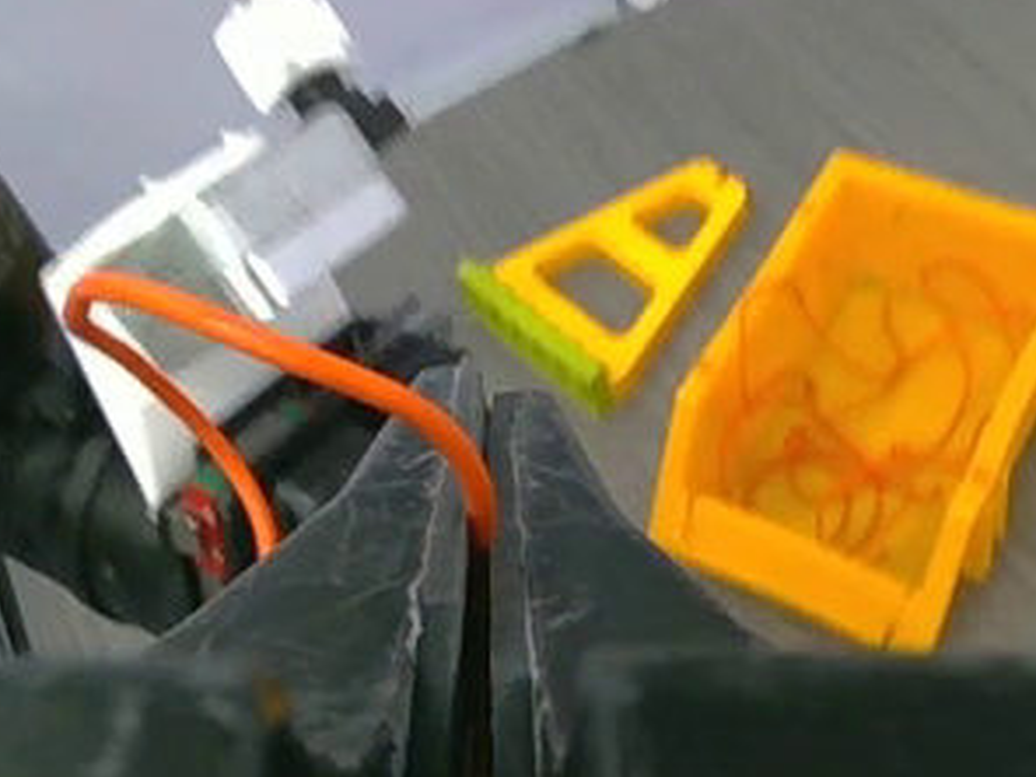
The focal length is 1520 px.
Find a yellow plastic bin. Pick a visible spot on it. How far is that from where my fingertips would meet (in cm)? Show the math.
Where the fingertips would meet: at (481, 407), depth ≈ 14.9 cm
Yellow plastic bin: at (901, 344), depth ≈ 66.9 cm
Forward = object depth − fingertip depth = 66.9 − 14.9 = 52.0 cm
Right of the fingertips ≈ 17.5 cm
Down from the fingertips ≈ 3.1 cm
Total distance = √(forward² + right² + down²) = √(52.0² + 17.5² + 3.1²) = 55.0 cm
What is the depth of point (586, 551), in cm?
9.7
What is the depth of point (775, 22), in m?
0.825
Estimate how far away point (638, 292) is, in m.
0.724
